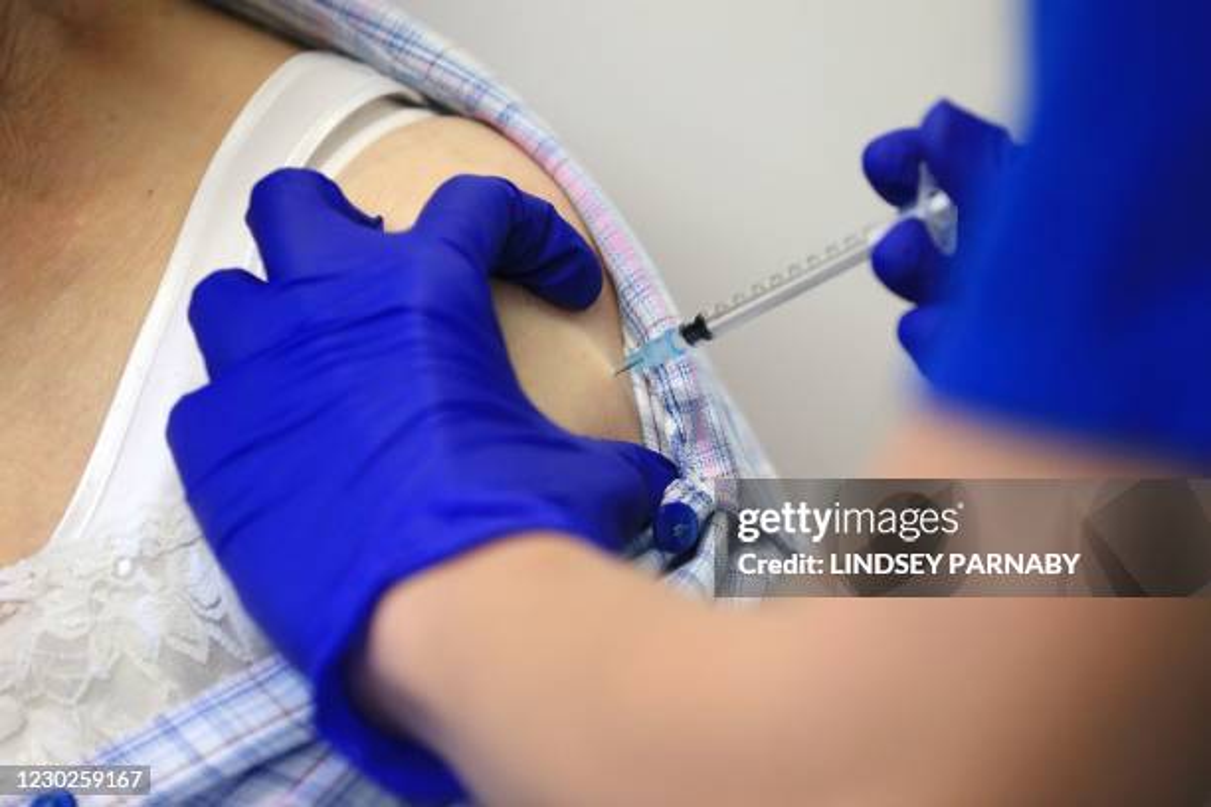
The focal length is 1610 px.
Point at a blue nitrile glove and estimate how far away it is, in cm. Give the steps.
Position in the image: (382, 420)
Edges: (335, 740), (448, 182)
Size in the image = √((448 − 335)² + (740 − 182)²) = 569 px
True size ≈ 14.7 cm
Depth = focal length × true size ÷ size in the image = 1610 × 14.7 ÷ 569 = 41.6 cm
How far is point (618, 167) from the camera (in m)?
0.633
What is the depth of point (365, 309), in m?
0.429
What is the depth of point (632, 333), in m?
0.529
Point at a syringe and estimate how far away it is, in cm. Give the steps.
Position in the image: (796, 281)
Edges: (618, 372), (950, 202)
Size in the image = √((950 − 618)² + (372 − 202)²) = 373 px
True size ≈ 11.0 cm
Depth = focal length × true size ÷ size in the image = 1610 × 11.0 ÷ 373 = 47.5 cm
